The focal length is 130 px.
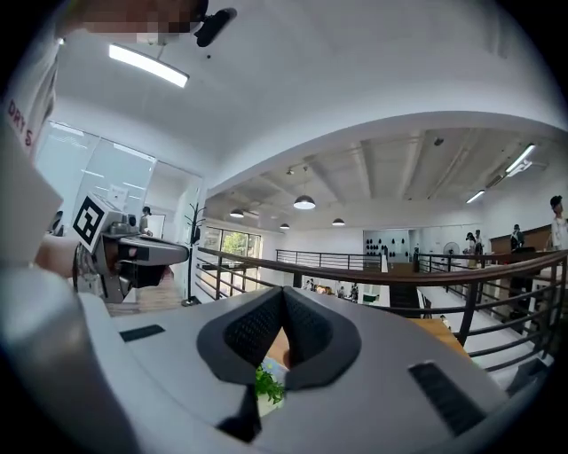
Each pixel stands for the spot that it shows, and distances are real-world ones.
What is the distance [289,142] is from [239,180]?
1084mm

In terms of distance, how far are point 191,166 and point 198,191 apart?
0.50 metres

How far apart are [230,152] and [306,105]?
1.62m

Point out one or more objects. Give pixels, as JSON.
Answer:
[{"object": "flower", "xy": [266, 386]}]

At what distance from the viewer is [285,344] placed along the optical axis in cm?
39.3

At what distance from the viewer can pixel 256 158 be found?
1.64 meters

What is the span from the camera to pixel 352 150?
3.10m

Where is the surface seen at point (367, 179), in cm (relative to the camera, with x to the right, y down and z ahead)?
(298.1, -163.1, 429.0)

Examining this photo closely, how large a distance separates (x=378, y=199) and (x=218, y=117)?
650.4 centimetres

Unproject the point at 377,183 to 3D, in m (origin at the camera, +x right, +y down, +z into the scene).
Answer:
(3.462, -1.560, 4.358)

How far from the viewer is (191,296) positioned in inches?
71.49

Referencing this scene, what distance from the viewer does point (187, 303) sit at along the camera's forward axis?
68.02 inches

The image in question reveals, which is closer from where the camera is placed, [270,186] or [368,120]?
[368,120]

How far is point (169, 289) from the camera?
6.805 feet

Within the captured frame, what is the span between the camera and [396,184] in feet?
13.50

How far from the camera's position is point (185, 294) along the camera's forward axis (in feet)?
6.04

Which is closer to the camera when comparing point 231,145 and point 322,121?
point 322,121
